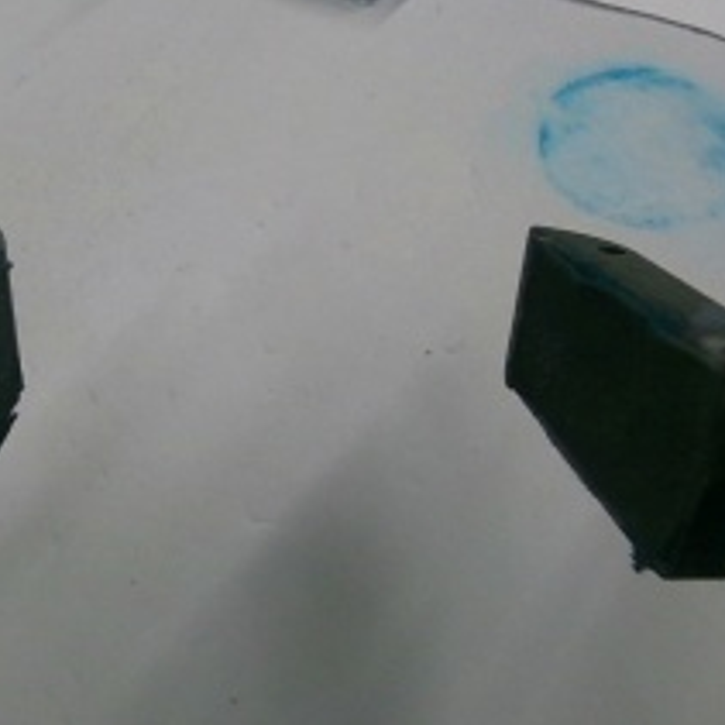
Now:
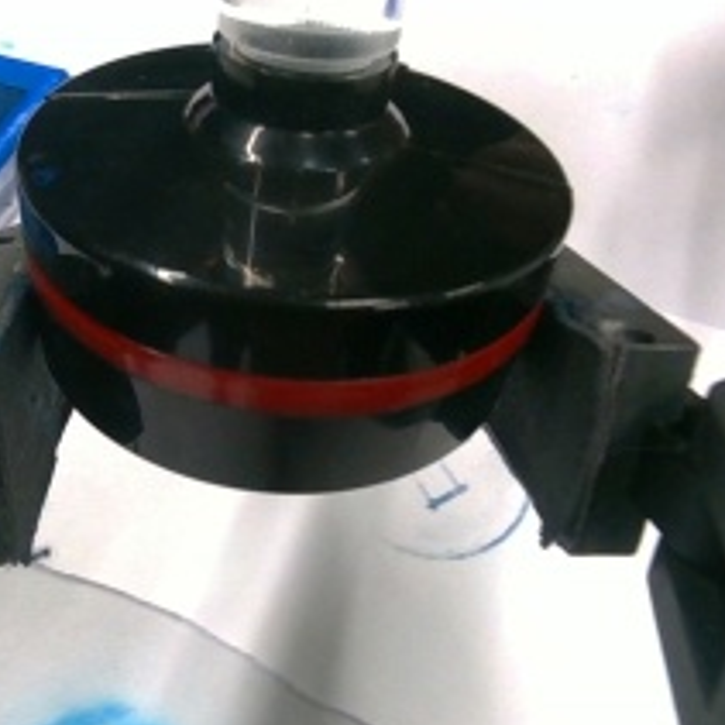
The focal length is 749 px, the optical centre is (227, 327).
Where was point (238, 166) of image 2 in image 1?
out of view
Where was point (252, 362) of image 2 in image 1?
moved
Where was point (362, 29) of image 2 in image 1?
out of view
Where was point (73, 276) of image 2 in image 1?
moved
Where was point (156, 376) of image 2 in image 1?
out of view
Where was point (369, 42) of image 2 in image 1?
out of view
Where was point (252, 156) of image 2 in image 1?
out of view
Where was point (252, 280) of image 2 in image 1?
out of view
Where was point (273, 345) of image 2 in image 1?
out of view
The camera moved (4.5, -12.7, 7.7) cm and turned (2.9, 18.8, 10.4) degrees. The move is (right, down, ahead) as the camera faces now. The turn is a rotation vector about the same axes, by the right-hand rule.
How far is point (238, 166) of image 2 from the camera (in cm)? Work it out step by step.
Match in image 1: out of view, so can't triangulate
Depth by eye ≈ 7.3 cm
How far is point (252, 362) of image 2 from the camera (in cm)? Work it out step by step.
Match in image 1: it moved, so can't triangulate
Depth by eye ≈ 6.4 cm
